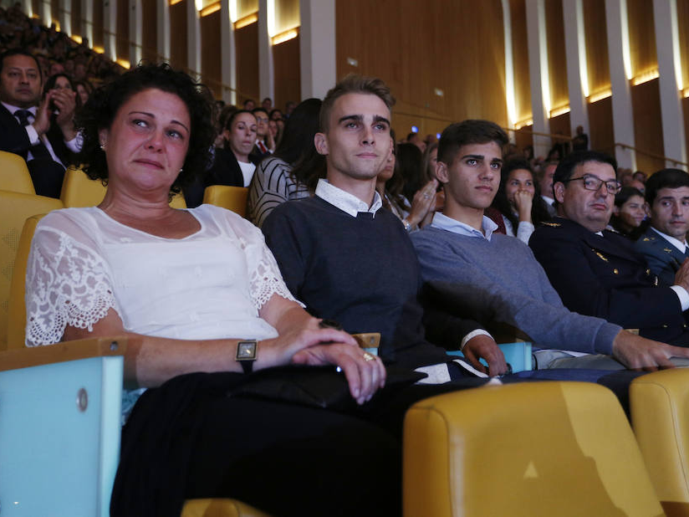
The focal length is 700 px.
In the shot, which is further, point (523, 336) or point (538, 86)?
point (538, 86)

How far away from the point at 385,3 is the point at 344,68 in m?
1.53

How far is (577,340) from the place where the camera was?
1.75m

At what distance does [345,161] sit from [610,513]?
1.22m

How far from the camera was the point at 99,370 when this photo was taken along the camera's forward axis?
38.0 inches

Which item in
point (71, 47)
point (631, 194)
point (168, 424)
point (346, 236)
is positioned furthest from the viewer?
point (71, 47)

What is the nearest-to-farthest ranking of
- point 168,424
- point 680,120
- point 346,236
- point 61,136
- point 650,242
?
point 168,424 < point 346,236 < point 650,242 < point 61,136 < point 680,120

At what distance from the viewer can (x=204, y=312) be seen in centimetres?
131

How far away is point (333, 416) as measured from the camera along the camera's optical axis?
0.99 meters

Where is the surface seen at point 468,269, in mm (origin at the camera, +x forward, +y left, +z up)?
(2001, -357, -32)

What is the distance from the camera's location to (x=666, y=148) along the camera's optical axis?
926 centimetres

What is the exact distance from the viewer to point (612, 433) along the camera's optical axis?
983 millimetres

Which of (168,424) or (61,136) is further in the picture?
(61,136)

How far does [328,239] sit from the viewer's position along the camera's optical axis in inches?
67.8

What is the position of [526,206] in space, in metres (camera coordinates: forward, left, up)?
(3.31, -0.86, 0.25)

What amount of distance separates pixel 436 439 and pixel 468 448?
0.12ft

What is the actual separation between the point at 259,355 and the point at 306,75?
8196 mm

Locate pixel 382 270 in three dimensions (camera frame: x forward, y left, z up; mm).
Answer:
(1750, -96, -30)

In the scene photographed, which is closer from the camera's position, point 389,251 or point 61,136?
point 389,251

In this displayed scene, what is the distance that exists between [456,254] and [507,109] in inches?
410

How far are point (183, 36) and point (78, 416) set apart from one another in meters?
11.5

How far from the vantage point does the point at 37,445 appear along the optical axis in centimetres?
109

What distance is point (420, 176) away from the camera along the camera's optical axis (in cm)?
346
